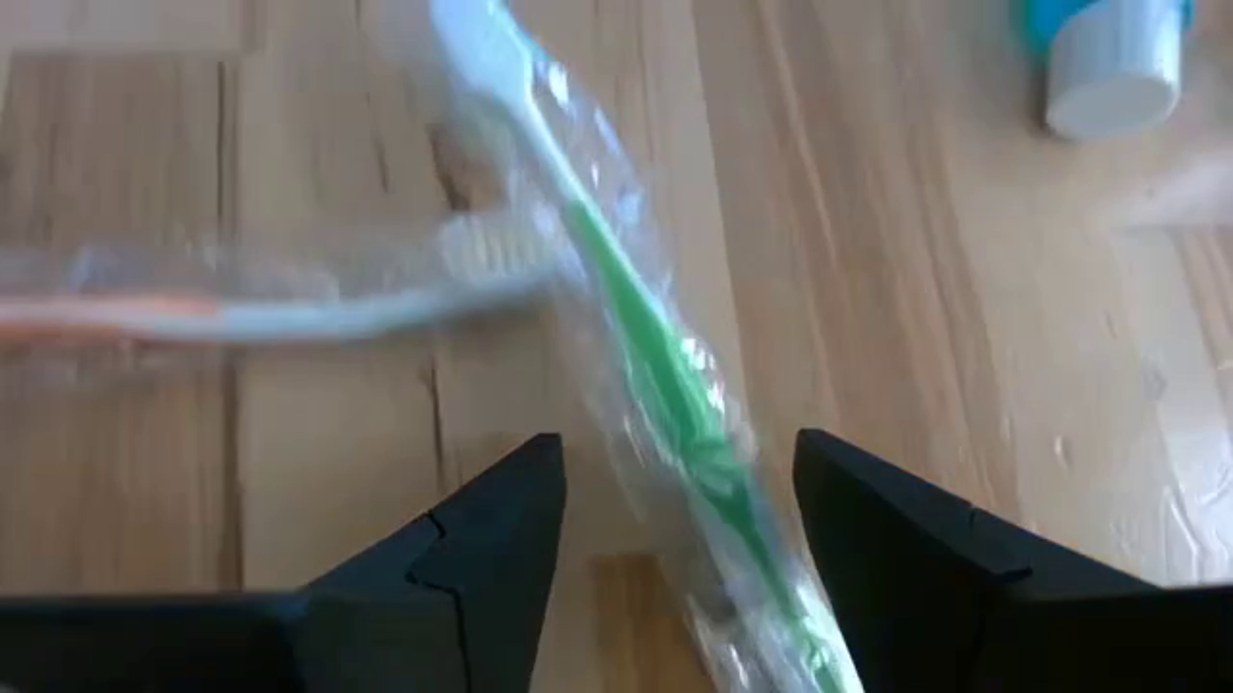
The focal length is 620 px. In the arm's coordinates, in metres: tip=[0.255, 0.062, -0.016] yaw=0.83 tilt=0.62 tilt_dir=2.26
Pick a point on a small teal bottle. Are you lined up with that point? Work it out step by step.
Small teal bottle: pixel (1106, 41)
Going straight down, the gripper lands at: (689, 450)
Error right in the picture ≈ 0.084 m
Error up in the picture ≈ 0.081 m
Picture right, in the arm's axes = (cos(yaw), sin(yaw)) = (cos(0.83), sin(0.83)) = (0.675, 0.738)
Picture up, in the arm's axes = (-sin(yaw), cos(yaw)) = (-0.738, 0.675)
Move = error right × picture right + error up × picture up = 0.084 × (0.675, 0.738) + 0.081 × (-0.738, 0.675) = (-0.003, 0.117) m
New position = tip + move = (0.255, 0.062) + (-0.003, 0.117) = (0.252, 0.179) m
Length of the move = √((-0.003)² + 0.117²) = 0.117 m
Lined up (within 0.02 m)? 0.117 ≥ 0.02, so no
